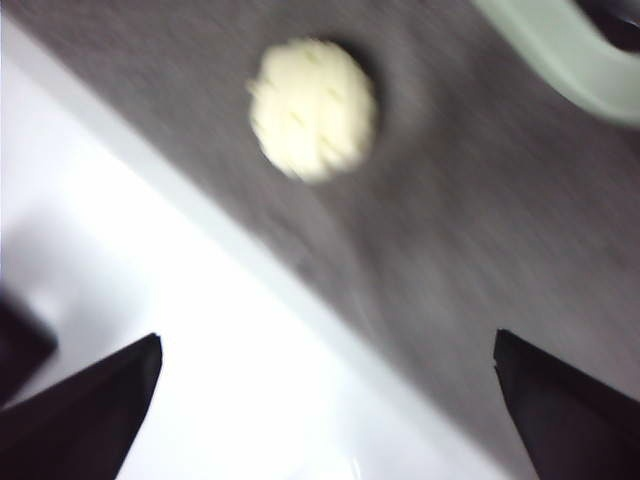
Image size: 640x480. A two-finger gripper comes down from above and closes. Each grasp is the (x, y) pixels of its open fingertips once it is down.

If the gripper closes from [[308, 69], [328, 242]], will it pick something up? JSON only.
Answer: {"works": false, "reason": "finger_hits_object"}

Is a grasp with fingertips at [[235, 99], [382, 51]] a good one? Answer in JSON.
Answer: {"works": true}

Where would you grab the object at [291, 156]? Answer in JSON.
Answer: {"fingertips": [[308, 20], [322, 192]]}

